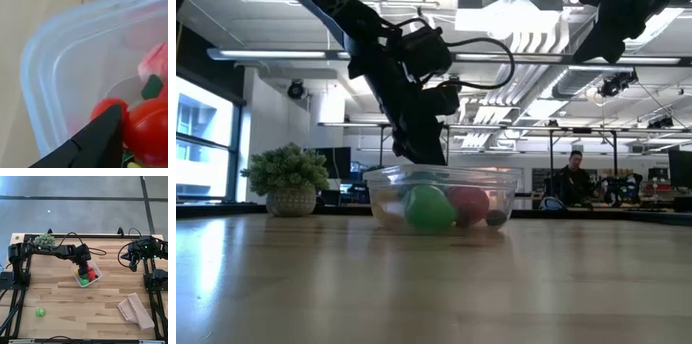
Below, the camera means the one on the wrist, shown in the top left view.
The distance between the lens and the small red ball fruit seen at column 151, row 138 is 0.091 m.
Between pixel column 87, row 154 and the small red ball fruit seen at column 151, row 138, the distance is 0.031 m.
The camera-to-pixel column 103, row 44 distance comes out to 0.184 m.
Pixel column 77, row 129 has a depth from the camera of 0.178 m.
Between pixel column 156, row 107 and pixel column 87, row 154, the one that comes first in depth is pixel column 87, row 154.
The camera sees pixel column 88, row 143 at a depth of 0.073 m.
